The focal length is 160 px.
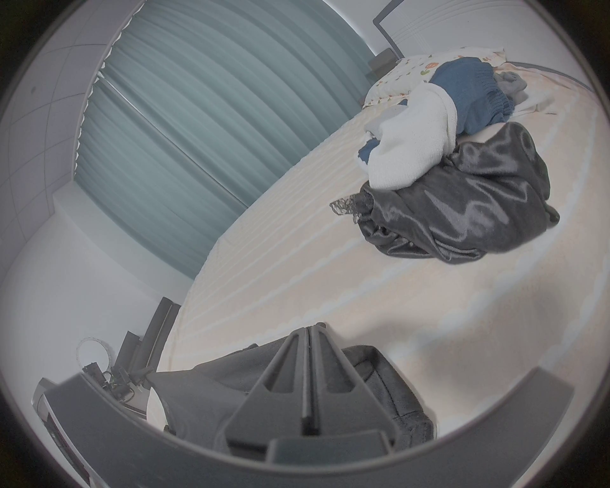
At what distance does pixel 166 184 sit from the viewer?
1.286 m

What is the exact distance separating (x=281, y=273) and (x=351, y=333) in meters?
0.195

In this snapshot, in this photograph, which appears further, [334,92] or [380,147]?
[334,92]

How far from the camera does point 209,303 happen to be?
0.529 metres

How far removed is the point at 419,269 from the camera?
149 millimetres

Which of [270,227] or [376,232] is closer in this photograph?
[376,232]

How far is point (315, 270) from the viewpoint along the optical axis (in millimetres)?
261

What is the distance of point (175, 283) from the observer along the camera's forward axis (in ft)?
6.512

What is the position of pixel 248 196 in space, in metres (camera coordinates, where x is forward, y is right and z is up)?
(1.476, -0.529, 0.447)

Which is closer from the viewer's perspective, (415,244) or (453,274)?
(453,274)

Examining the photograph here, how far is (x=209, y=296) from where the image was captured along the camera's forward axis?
56.8 cm

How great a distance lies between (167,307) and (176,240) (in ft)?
3.064

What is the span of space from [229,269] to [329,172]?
496mm

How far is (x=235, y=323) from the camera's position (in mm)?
326

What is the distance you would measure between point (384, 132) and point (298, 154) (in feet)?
4.133

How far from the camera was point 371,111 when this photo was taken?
613 mm

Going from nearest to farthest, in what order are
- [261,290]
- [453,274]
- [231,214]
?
[453,274] < [261,290] < [231,214]

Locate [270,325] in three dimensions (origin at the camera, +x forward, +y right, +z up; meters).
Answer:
(0.252, -0.057, -0.134)

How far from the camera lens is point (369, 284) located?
0.181 meters

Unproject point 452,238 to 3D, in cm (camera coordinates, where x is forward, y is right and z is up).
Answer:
(12.1, 13.7, 0.5)

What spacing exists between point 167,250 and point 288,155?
1973 mm

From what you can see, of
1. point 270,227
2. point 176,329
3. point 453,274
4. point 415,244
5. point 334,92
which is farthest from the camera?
point 334,92

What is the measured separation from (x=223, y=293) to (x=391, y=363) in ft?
1.657
